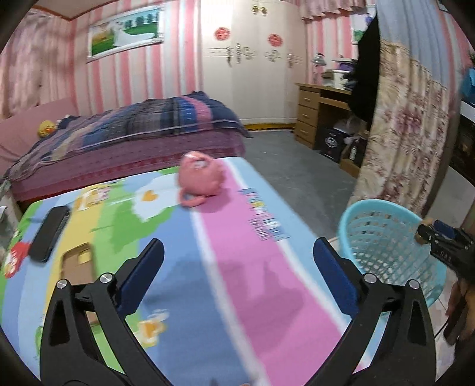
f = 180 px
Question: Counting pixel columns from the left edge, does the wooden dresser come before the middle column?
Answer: no

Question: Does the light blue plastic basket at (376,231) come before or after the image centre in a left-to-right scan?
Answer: after

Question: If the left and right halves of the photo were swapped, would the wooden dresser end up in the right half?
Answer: no

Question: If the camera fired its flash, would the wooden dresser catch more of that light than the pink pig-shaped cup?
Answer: no

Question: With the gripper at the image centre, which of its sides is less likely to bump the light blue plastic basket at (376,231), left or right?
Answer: left

